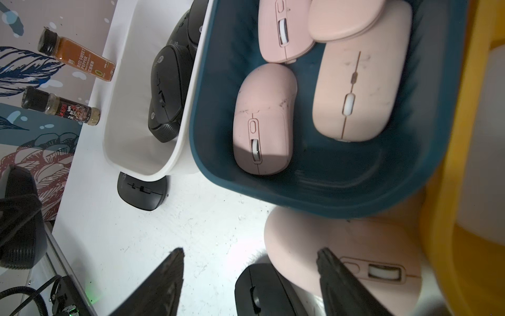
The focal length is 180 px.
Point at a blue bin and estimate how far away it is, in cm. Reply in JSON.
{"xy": [341, 180], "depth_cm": 14.7}
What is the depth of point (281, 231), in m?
0.140
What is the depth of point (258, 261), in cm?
17.8
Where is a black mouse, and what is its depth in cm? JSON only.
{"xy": [265, 294], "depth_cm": 14.8}
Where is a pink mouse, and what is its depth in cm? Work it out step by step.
Location: (269, 89)
Endpoints: (234, 116), (292, 121)
Apparent size = sqrt((292 - 234)**2 + (121 - 116)**2) = 58 px
Real size ~ 5.4 cm
Distance = focal length * real size / apparent size = 180 * 5.4 / 58 = 16.8 cm
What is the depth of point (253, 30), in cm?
20.2
